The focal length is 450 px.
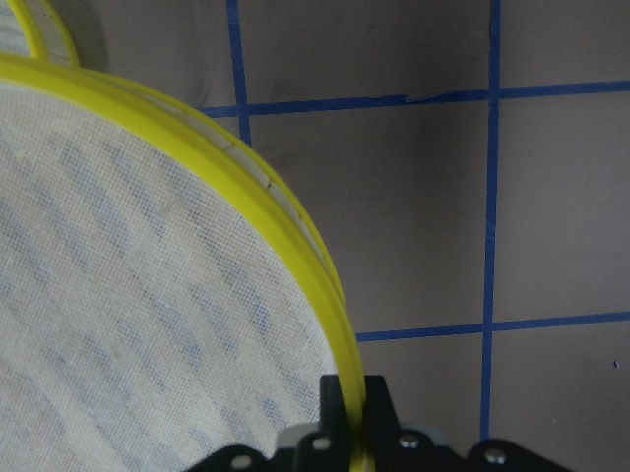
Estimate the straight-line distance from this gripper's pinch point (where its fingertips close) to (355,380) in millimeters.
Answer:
36

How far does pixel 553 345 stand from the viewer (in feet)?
1.601

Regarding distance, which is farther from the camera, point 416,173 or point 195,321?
point 416,173

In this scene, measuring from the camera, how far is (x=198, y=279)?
15.2cm

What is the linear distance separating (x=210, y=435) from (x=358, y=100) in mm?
331

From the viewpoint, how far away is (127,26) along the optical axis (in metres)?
0.401

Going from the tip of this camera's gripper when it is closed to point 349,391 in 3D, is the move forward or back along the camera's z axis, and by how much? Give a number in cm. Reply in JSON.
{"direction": "back", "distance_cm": 3.0}

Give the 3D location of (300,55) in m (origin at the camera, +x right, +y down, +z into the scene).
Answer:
(-0.018, -0.161, 0.411)

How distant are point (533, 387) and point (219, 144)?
0.499 m

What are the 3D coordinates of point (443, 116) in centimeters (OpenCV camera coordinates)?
(11.5, -11.0, 42.8)

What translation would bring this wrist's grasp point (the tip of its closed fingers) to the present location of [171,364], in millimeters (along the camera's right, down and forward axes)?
(-64, -13, 3)

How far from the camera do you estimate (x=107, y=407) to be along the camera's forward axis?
0.169 meters

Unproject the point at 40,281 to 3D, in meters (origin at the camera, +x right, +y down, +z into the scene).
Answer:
(-0.097, 0.017, 0.158)

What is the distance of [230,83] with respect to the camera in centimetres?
41.5

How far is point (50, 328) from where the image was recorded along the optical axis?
6.39 inches

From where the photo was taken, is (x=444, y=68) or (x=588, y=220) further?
(x=588, y=220)

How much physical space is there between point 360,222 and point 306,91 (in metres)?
0.134

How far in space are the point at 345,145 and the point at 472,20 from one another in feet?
0.523

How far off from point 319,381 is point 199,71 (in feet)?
1.120

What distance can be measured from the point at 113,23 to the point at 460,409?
518 mm

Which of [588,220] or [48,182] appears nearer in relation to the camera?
[48,182]

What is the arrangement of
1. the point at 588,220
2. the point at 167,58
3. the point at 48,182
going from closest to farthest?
the point at 48,182 → the point at 167,58 → the point at 588,220

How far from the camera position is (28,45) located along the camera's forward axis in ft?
1.150

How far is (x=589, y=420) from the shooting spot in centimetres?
51.2

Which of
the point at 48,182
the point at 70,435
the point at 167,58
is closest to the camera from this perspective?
the point at 48,182

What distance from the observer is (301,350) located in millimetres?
153

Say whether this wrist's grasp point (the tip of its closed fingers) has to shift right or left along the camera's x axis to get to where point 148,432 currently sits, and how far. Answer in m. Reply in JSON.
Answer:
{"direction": "left", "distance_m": 0.075}
